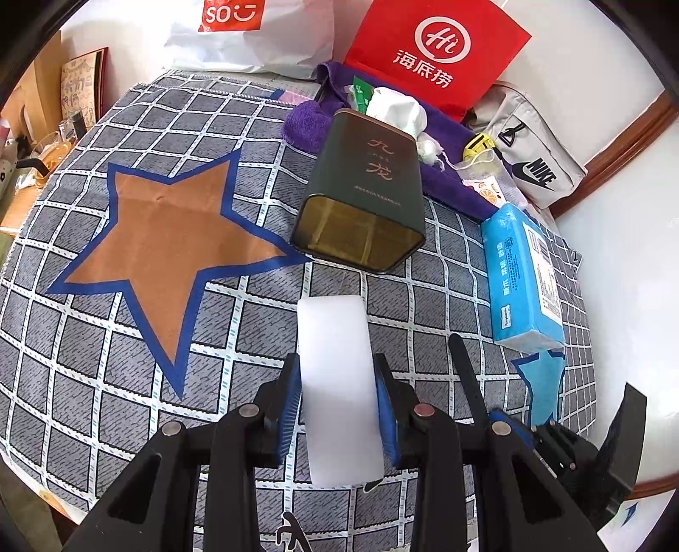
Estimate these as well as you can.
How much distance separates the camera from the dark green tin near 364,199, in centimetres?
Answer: 14.4 centimetres.
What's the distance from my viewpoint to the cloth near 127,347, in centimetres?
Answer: 12.1 centimetres.
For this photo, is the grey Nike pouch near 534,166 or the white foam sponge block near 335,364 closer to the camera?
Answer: The white foam sponge block.
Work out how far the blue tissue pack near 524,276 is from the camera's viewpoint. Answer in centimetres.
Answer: 20.6 centimetres.
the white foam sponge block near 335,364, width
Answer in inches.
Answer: 1.1 inches.
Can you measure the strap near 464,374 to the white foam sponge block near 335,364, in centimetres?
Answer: 15.8 centimetres.
